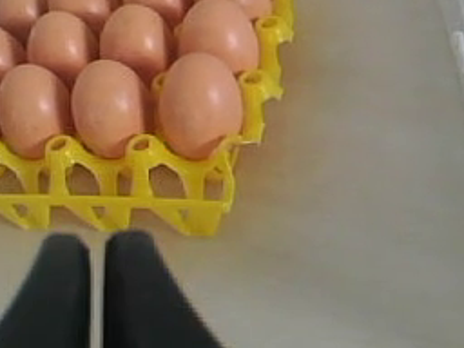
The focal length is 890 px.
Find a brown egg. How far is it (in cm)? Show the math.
Pixel: (200, 104)
Edges: (200, 53), (200, 158)
Span in pixels = 158 − 53 = 105 px
Actual span ≈ 5.5 cm
Distance = focal length × actual span / span in pixels = 890 × 5.5 / 105 = 46.6 cm
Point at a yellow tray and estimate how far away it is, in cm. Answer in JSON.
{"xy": [183, 193], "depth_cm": 47.1}
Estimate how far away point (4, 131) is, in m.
0.495
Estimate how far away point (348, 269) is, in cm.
41.0
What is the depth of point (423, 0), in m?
0.563
